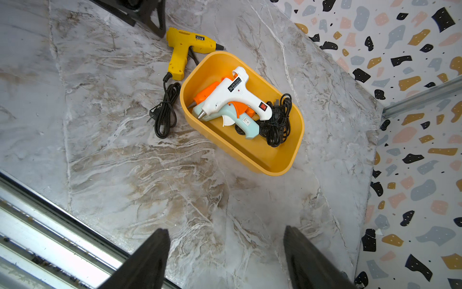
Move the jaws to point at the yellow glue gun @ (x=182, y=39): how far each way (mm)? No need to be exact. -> left: 101 mm / up: 119 mm
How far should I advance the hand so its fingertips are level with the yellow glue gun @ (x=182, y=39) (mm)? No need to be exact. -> about 339 mm
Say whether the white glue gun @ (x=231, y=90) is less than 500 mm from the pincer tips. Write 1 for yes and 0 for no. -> 1
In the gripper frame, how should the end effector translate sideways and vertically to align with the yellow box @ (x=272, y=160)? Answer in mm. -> right: 97 mm / down: 107 mm
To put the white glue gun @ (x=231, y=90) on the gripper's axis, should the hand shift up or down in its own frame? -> up
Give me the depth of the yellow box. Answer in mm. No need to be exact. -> about 365 mm
